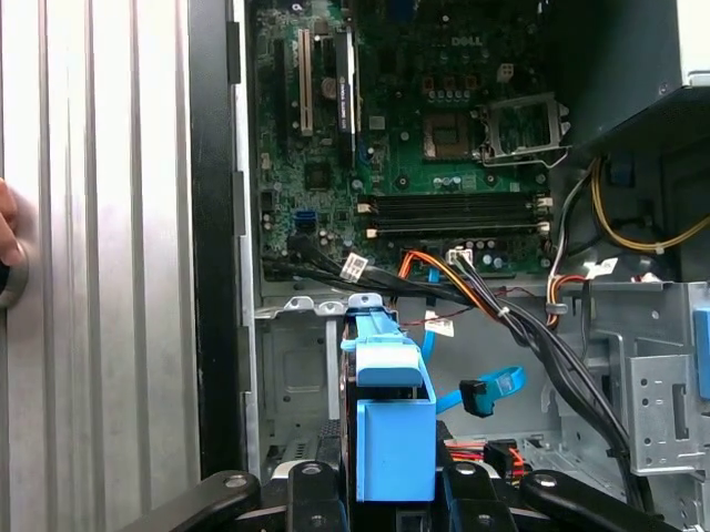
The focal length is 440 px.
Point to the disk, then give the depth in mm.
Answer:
(392, 427), 111 mm

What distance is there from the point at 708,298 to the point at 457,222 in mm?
176

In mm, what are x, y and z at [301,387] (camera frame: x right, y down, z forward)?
(-44, 99, 376)

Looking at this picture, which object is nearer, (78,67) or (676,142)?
(676,142)

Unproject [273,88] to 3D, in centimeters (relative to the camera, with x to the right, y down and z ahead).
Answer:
(-6.7, -15.4, 37.0)

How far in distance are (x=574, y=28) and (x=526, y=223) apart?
0.15m

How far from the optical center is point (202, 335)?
207 mm

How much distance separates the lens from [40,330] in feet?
1.24

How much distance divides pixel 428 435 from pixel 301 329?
0.27 meters

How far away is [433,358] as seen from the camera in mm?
384

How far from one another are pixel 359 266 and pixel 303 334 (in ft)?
0.36

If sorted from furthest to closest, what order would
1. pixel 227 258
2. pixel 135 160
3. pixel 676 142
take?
1. pixel 135 160
2. pixel 676 142
3. pixel 227 258

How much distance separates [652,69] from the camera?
0.837 feet

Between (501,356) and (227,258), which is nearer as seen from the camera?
(227,258)

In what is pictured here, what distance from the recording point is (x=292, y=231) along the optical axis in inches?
14.37

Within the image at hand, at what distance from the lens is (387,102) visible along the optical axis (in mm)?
373

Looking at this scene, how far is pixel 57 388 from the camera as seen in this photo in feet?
1.23

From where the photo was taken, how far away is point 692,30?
0.23m
